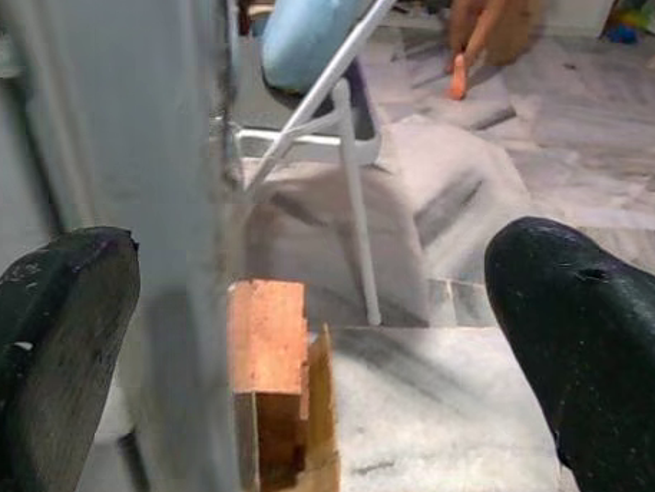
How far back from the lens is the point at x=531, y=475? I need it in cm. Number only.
93.6
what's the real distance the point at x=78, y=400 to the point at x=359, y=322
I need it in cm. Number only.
107.0
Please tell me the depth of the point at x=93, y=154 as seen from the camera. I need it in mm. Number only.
133
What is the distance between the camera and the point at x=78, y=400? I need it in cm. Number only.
7.5
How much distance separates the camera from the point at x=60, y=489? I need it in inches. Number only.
2.9
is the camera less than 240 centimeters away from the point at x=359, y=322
Yes
